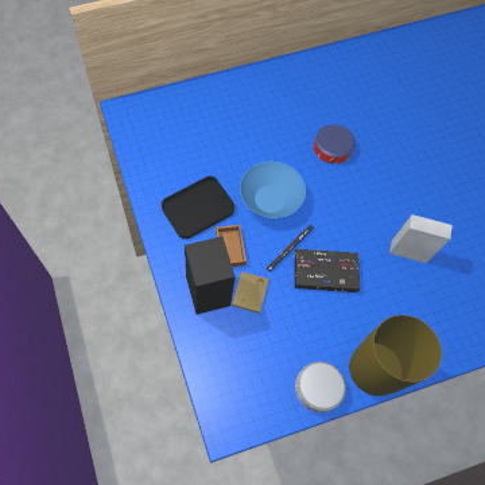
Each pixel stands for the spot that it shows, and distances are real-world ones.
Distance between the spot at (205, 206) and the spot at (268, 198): 13.5 centimetres
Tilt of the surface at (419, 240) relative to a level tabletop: 90°
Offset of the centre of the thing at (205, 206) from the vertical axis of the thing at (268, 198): 15.4 centimetres
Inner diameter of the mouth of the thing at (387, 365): 10.3 centimetres
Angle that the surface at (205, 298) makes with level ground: 90°
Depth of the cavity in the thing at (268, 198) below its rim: 4.2 centimetres
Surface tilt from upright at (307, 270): 90°
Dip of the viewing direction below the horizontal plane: 65°
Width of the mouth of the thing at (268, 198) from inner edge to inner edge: 13.2 centimetres
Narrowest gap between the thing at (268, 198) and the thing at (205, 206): 2.5 centimetres
